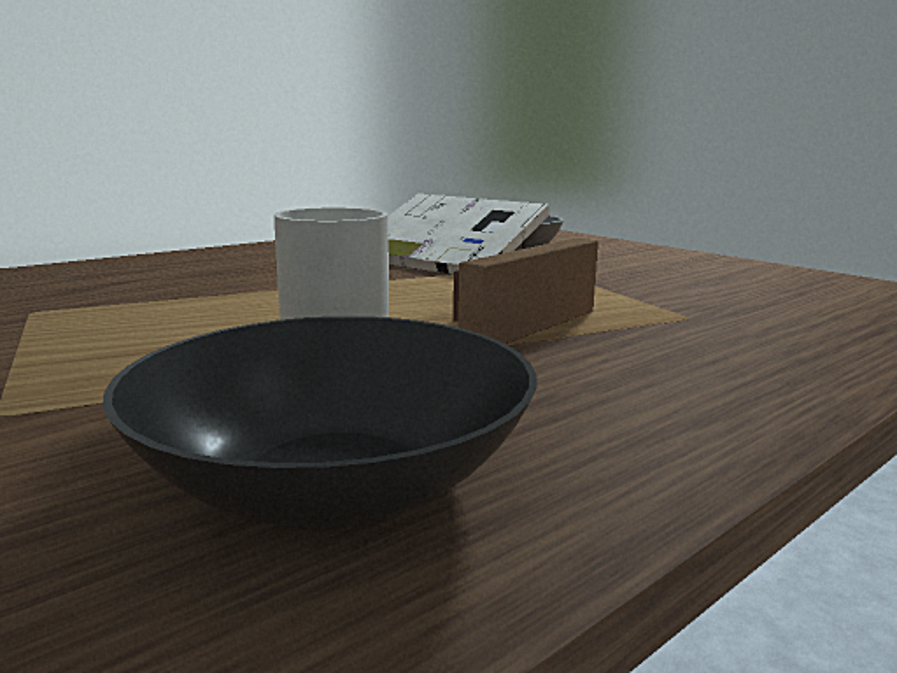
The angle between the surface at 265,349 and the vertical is 30 deg.
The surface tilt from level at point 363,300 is 90 deg.
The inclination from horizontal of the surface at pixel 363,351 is 58 deg.
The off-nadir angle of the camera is 73 deg.
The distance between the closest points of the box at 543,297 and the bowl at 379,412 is 9.7 cm.
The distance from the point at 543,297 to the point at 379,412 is 19.9 cm.
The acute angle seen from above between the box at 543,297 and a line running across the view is 49 deg.
